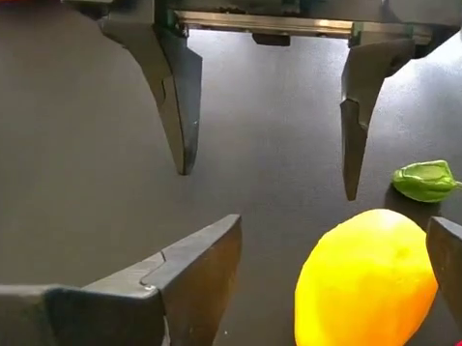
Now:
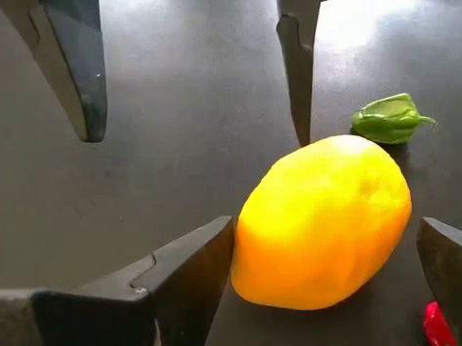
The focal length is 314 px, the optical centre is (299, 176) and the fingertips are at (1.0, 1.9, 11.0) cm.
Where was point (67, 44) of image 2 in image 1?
[182, 104]
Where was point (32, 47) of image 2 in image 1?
[159, 104]
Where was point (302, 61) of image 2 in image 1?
[358, 136]
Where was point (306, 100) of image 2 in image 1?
[357, 167]
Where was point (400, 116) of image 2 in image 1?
[436, 181]
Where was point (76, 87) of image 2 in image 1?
[182, 135]
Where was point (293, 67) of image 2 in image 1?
[349, 140]
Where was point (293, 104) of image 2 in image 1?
[345, 169]
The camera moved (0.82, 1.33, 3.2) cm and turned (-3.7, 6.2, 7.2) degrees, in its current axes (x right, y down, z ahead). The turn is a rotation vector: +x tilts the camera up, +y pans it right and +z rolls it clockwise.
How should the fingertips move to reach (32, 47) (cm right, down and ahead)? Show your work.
In image 1: (159, 104)
Lens distortion: small
Corrected for the turn = (159, 104) rotated by (3.7, -6.2, -7.2) degrees = (103, 99)
Parallax in x = 103 - 32 = 71 px
Pixels from centre = 103 - 299 = -196 px
Depth = (focal length * move right - pixels from centre * move ahead) / parallax = (314 * 0.82 - (-196) * 3.2) / 71 = (257.48 - (-627.2)) / 71 = 884.68 / 71 = 12.5 cm
Right of the camera ≈ -10.8 cm
Down from the camera ≈ -5.2 cm
Offset = (right, down, depth) - fingertips = (-10.8, -5.2, 12.5) - (1.0, 1.9, 11.0) = (-11.8, -7.1, 1.5) cm
Between the fingers? no
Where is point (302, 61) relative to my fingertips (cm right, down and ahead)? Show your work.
In image 1: (358, 136)
Lens distortion: small
Corrected for the turn = (358, 136) rotated by (3.7, -6.2, -7.2) degrees = (317, 111)
Parallax in y = 111 - 61 = 50 px
Pixels from centre = 111 - 176 = -65 px
Depth = (focal length * move down - pixels from centre * move ahead) / parallax = (314 * 1.33 - (-65) * 3.2) / 50 = (417.62 - (-208)) / 50 = 625.62 / 50 = 12.5 cm
Right of the camera = (x - centre x) * depth / focal length = (302 - 299) * 12.5 / 314 = 0.1 cm
Down from the camera = (y - centre y) * depth / focal length = (61 - 176) * 12.5 / 314 = -4.6 cm
Offset = (right, down, depth) - fingertips = (0.1, -4.6, 12.5) - (1.0, 1.9, 11.0) = (-0.9, -6.5, 1.5) cm
Between the fingers? no
